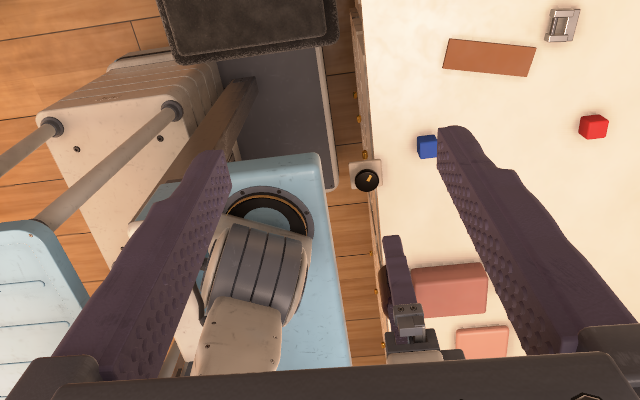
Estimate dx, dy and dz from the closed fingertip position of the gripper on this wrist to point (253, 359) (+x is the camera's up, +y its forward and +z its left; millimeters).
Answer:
(-153, 203, 61)

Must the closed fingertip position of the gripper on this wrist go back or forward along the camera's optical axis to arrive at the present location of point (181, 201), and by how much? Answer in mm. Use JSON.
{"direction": "back", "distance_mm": 36}

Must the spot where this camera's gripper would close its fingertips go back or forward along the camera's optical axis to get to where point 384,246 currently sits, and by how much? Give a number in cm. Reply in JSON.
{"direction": "forward", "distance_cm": 23.9}

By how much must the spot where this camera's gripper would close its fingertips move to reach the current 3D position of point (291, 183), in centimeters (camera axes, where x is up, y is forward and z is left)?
(0.5, 38.4, 4.1)

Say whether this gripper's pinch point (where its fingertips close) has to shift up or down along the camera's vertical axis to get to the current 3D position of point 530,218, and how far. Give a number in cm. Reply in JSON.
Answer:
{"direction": "down", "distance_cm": 2.1}

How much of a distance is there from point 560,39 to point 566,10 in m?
0.044

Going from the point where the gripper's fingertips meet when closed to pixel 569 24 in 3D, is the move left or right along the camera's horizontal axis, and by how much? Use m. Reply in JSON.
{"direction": "right", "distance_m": 0.403}

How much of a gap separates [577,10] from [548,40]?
0.058m

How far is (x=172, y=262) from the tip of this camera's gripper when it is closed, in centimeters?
7.8

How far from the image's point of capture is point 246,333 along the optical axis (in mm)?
400

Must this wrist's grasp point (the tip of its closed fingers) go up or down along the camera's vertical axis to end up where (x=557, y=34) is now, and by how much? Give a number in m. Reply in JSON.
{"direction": "up", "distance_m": 0.257}

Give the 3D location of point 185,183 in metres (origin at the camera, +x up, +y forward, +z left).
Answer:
(0.005, 0.143, 0.045)

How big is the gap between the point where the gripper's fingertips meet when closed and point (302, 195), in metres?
0.394

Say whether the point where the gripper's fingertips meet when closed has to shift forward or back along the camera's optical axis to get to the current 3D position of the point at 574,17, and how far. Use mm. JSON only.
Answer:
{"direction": "forward", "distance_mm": 530}

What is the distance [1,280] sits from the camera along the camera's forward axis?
596 mm

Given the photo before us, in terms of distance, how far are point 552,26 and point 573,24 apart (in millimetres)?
34

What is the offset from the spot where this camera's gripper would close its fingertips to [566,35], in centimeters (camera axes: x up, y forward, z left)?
(25.4, 54.1, -40.2)

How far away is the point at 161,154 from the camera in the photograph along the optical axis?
3.514 ft

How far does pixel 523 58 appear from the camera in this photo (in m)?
0.739

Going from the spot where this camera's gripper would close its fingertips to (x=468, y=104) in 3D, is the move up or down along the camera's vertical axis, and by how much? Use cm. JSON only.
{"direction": "up", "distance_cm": 15.9}
